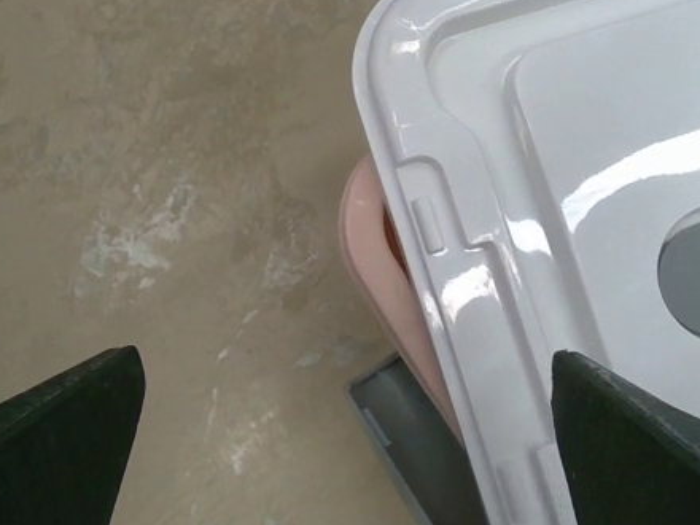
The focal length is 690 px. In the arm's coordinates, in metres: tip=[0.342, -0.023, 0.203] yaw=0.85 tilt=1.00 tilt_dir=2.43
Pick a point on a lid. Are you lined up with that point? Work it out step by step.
Lid: at (699, 99)
Where the gripper would land if lowered straight down: (367, 361)
Error right in the picture ≈ 0.098 m
Error up in the picture ≈ 0.075 m
Picture right, in the arm's axes = (cos(yaw), sin(yaw)) = (cos(0.85), sin(0.85)) = (0.660, 0.751)
Picture up, in the arm's axes = (-sin(yaw), cos(yaw)) = (-0.751, 0.660)
Move = error right × picture right + error up × picture up = 0.098 × (0.660, 0.751) + 0.075 × (-0.751, 0.660) = (0.008, 0.123) m
Goal = tip + move = (0.342, -0.023) + (0.008, 0.123) = (0.350, 0.100) m
Length of the move = √(0.008² + 0.123²) = 0.123 m
Lined up (within 0.02 m)? 0.123 ≥ 0.02, so no
